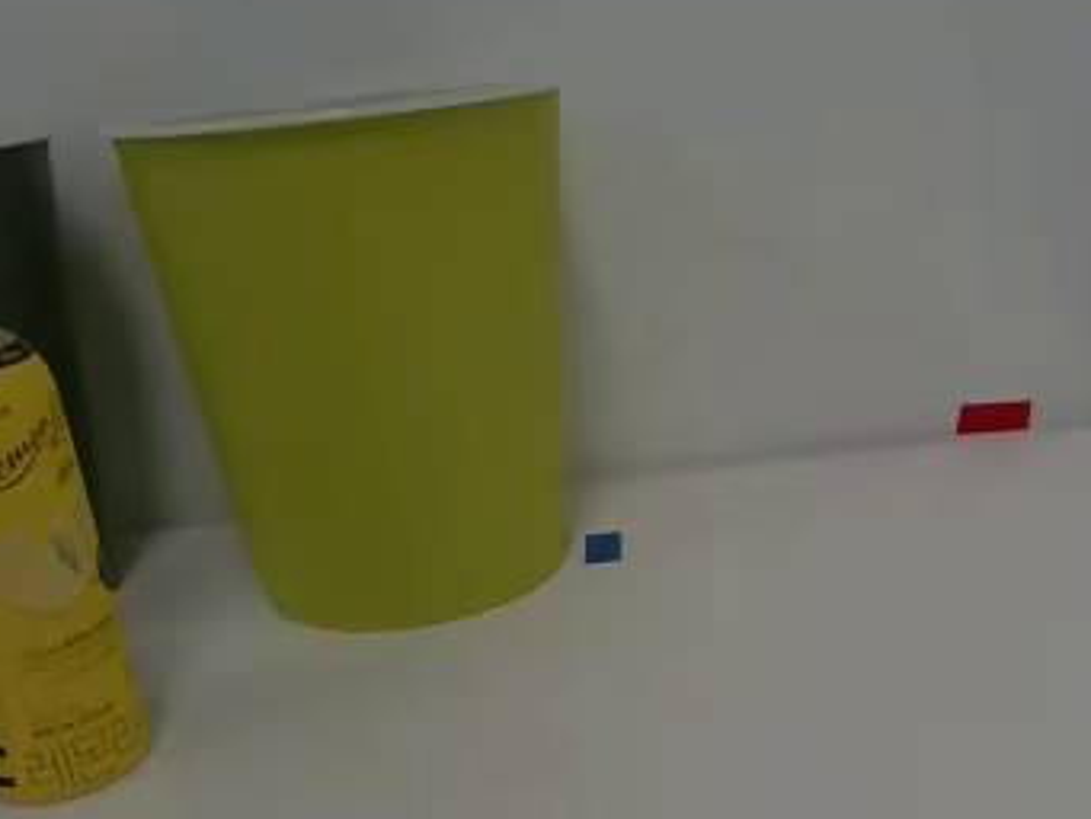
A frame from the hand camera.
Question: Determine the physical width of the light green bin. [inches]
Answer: 6.3 inches

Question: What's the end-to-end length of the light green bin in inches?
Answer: 9.0 inches

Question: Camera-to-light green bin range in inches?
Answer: 20.5 inches

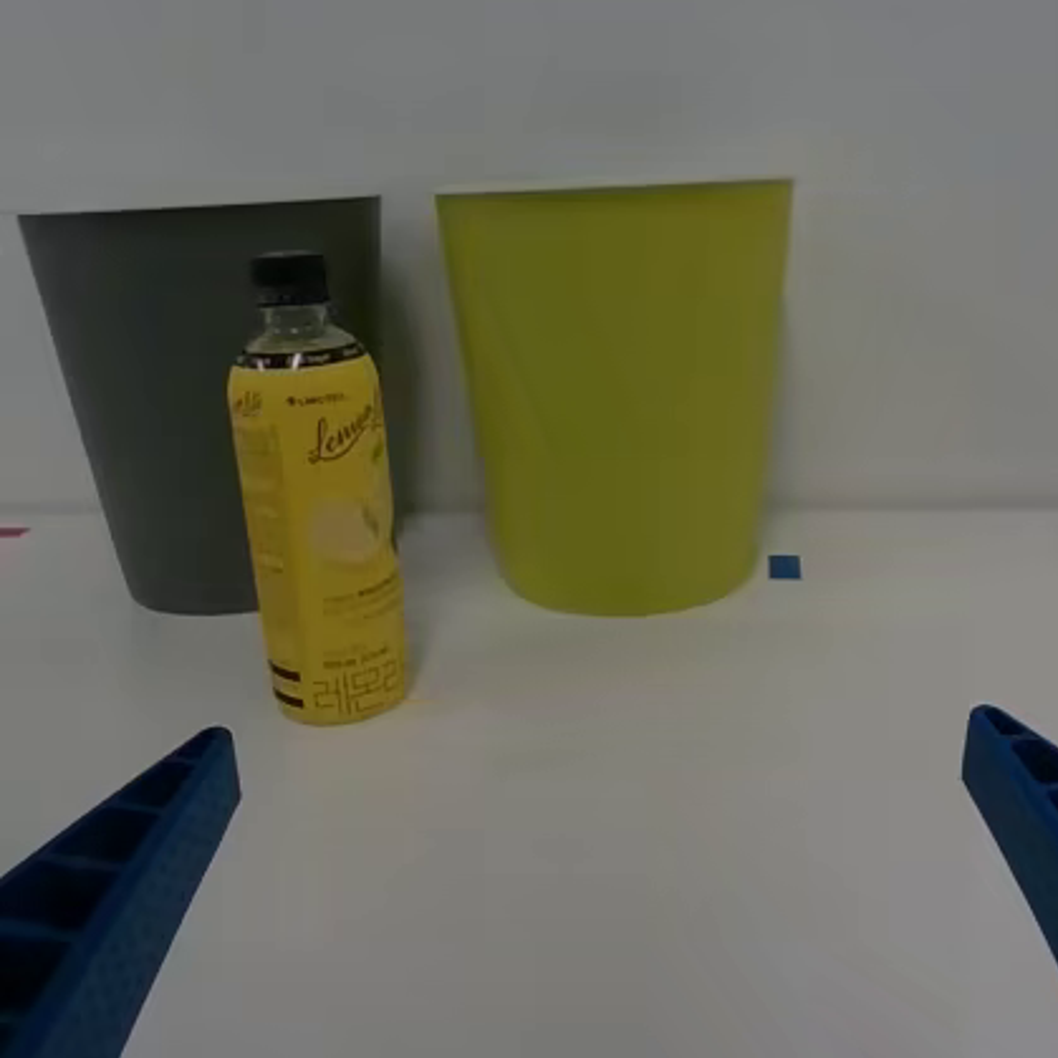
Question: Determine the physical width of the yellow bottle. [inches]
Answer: 2.4 inches

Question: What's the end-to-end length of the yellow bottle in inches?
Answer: 8.1 inches

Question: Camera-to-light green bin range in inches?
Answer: 19.5 inches

